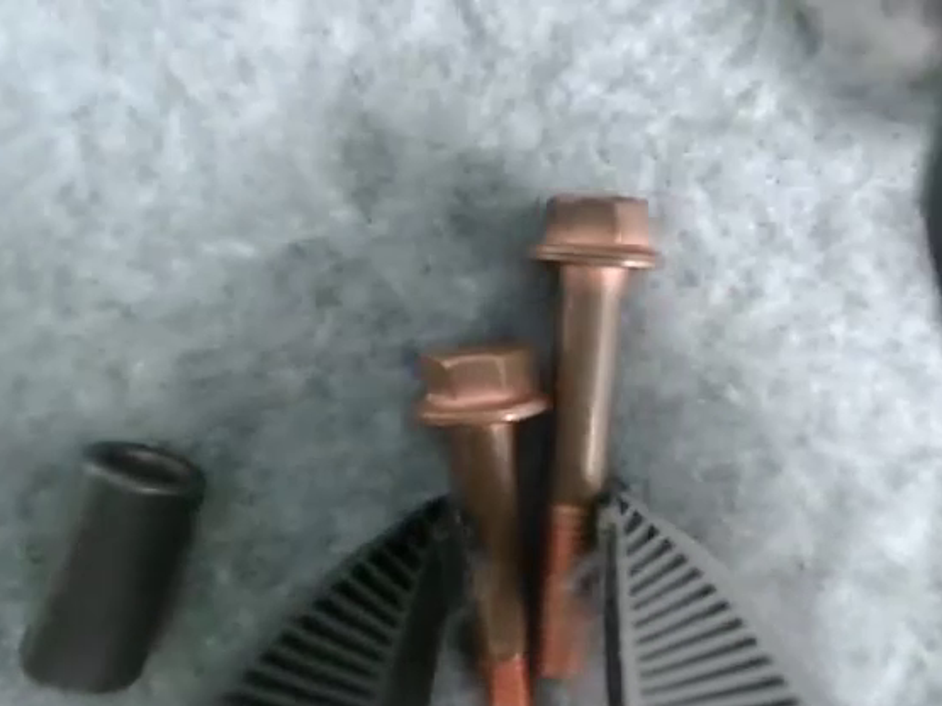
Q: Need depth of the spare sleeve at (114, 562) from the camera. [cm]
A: 10.8 centimetres
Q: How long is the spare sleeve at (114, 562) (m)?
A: 0.037 metres
